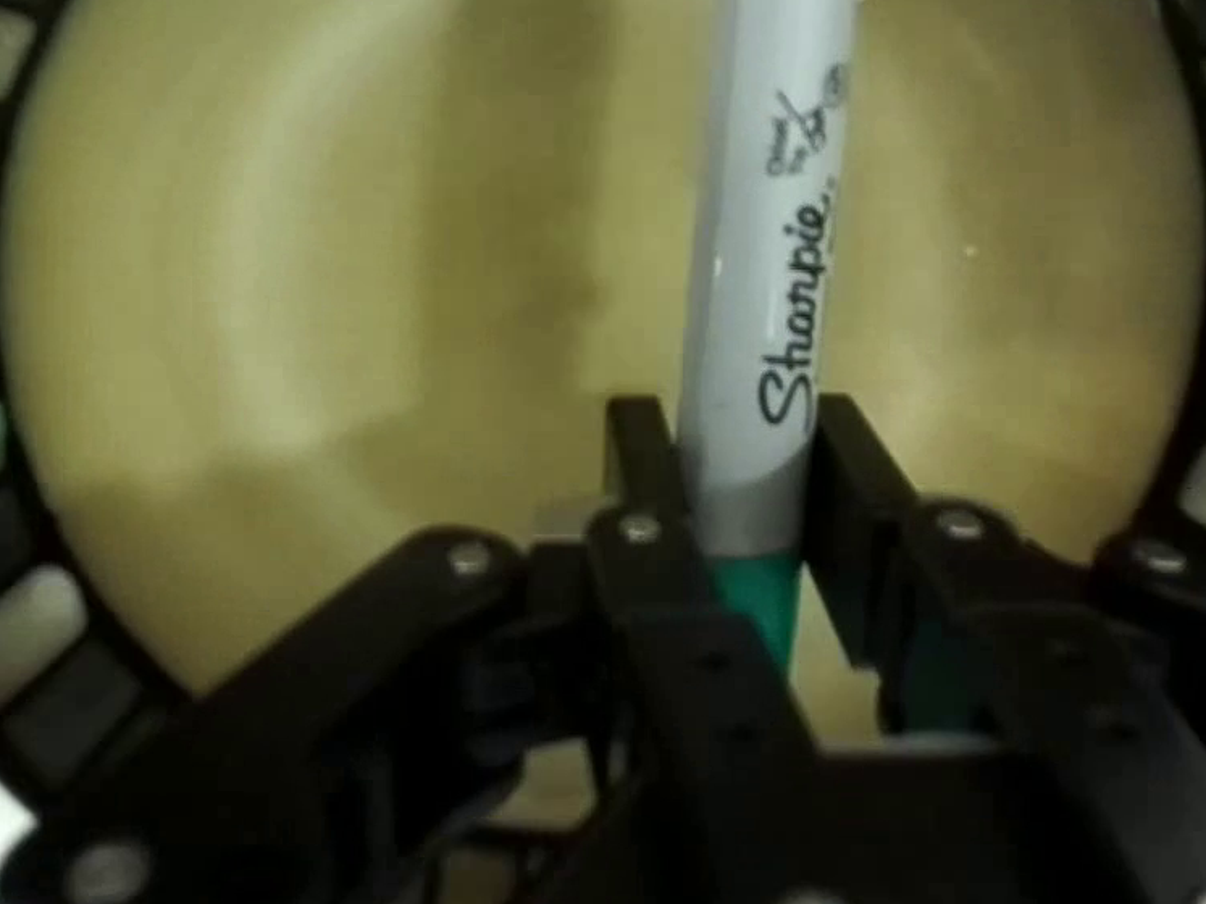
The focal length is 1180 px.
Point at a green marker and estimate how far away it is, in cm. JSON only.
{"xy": [769, 244], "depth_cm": 14.4}
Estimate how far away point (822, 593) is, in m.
0.15
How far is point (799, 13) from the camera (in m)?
0.14
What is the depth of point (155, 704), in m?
0.16
